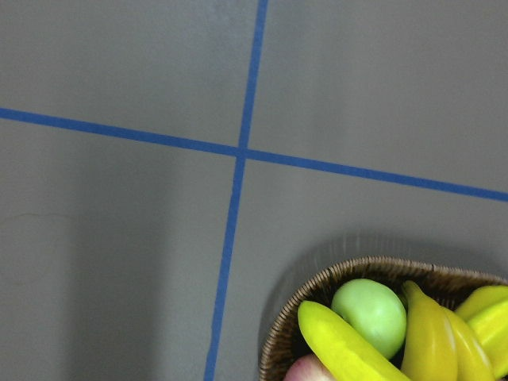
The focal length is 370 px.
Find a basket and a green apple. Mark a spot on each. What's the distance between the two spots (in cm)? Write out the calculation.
Basket: at (448, 285), depth ≈ 37.1 cm
Green apple: at (366, 303), depth ≈ 32.5 cm
Difference across the image ≈ 9.8 cm
Depth difference = 37.1 - 32.5 = 4.6 cm
Distance = sqrt(difference across the image^2 + depth difference^2) = sqrt(9.8^2 + 4.6^2) = 10.8 cm
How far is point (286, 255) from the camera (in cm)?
38.5
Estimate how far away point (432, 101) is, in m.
0.406
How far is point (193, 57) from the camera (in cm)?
37.9
